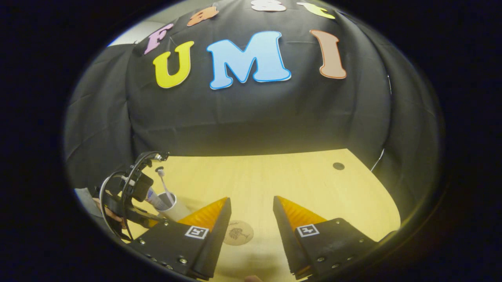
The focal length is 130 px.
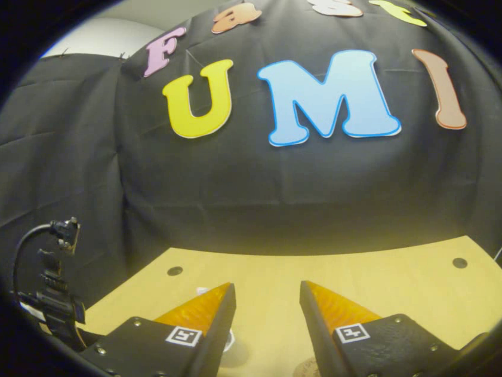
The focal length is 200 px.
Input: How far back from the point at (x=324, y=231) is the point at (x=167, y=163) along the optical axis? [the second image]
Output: Looks like 20.2 cm.
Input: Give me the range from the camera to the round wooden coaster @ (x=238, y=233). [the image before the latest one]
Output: Depth: 25.2 cm.
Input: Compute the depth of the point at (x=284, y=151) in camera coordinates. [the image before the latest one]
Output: Somewhere near 58.5 cm.
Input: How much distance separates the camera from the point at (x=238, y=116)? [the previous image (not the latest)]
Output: The point at (x=238, y=116) sits about 56.0 cm away.
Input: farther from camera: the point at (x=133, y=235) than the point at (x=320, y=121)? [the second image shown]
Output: Yes.
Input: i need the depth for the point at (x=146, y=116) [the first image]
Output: The point at (x=146, y=116) sits about 63.3 cm away.
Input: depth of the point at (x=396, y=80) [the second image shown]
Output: The camera is 31.7 cm from the point at (x=396, y=80).
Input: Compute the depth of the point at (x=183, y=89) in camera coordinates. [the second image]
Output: It's 64.2 cm away.
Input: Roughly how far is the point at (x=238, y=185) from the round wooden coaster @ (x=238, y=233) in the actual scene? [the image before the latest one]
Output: roughly 20.4 cm
